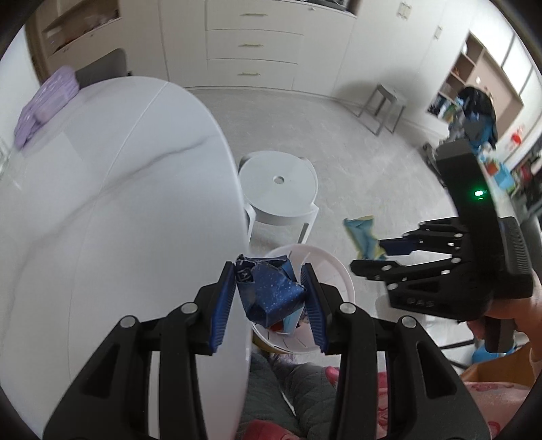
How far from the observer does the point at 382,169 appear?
1.369m

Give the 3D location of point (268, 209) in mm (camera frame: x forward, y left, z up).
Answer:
(626, -5, 36)

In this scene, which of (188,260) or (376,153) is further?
(376,153)

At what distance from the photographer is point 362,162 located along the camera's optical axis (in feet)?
4.503

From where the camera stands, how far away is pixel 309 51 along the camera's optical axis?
50.53 inches

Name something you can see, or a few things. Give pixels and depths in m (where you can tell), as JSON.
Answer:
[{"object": "white trash bin", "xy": [342, 270]}, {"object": "crumpled dark blue wrapper", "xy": [268, 291], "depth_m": 0.100}, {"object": "metal stool", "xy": [391, 94], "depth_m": 1.216}]

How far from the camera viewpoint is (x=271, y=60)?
1386 millimetres

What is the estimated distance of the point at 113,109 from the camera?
347 mm

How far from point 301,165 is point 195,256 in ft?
1.914

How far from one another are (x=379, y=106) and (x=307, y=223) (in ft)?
5.759

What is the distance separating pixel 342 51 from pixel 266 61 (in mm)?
666

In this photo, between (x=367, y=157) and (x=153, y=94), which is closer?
(x=153, y=94)

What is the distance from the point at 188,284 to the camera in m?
0.210

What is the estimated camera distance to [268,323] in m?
0.095

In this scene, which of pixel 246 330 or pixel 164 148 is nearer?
pixel 246 330

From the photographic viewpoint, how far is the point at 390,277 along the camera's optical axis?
0.155m

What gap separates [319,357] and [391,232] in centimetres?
83.8

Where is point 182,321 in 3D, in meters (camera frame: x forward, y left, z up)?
(0.069, 0.032, -0.038)
